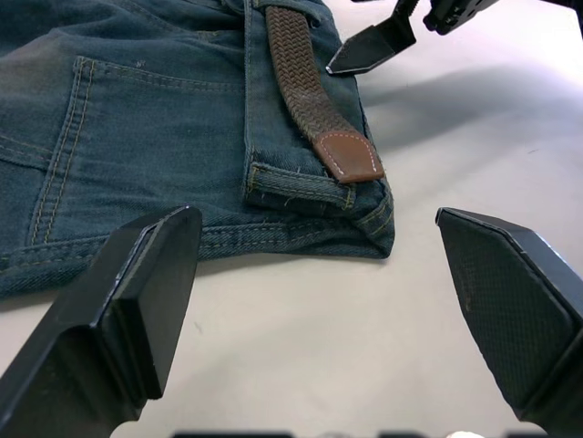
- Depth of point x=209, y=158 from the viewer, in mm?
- 202 mm.
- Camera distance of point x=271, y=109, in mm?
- 208 mm.
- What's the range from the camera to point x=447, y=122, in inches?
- 11.3 in.
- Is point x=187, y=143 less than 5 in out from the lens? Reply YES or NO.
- NO.
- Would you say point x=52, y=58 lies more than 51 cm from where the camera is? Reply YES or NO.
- NO.
